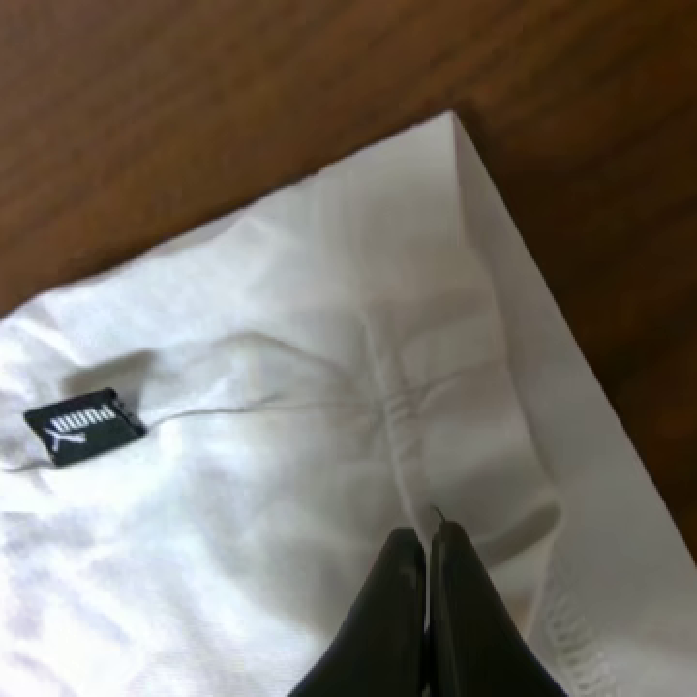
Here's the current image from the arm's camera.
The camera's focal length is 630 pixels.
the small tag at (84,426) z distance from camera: 11.1 cm
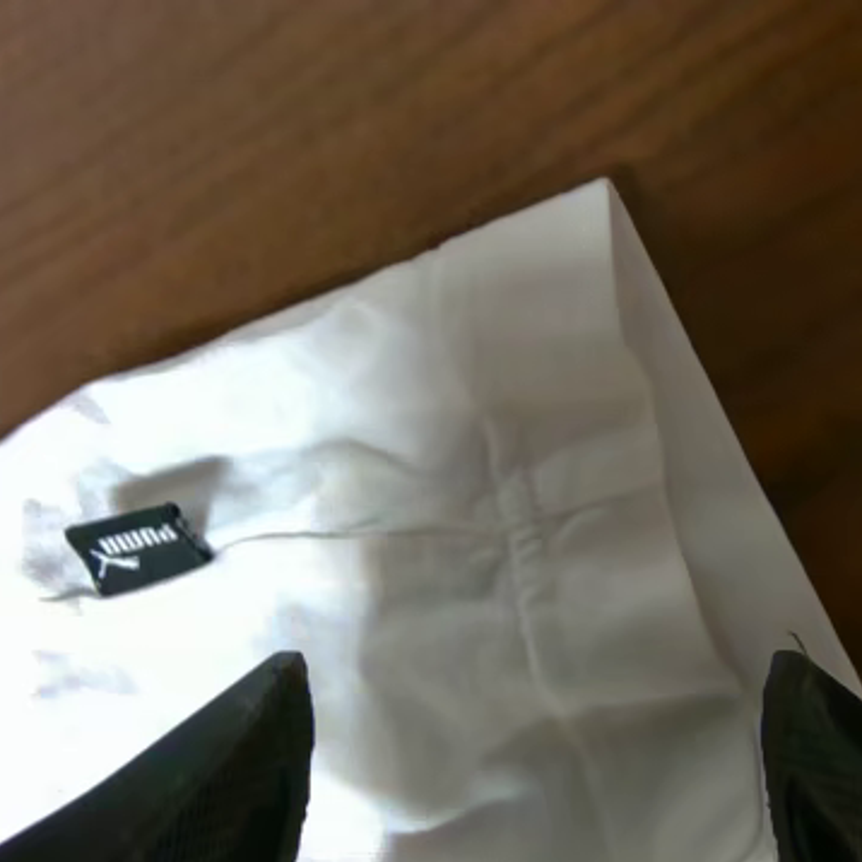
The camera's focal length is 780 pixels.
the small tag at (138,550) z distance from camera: 11.4 cm
